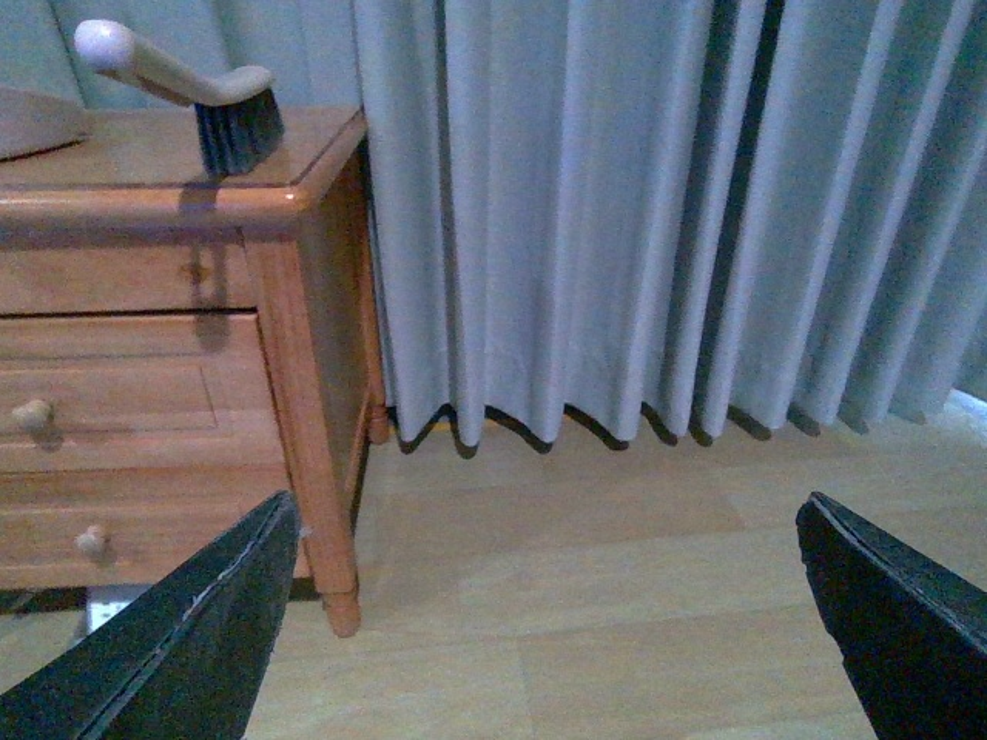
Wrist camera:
Is the handle near column 121, row 54 left or right of the robot hand? -> Easy: left.
How far does the hand need to go straight ahead to be even with the handle near column 121, row 54? -> 30.5 cm more.
how much up/down does the arm need to go, in the gripper's frame, to face the handle near column 121, row 54 straight on -> Target offset 5.6 cm up.
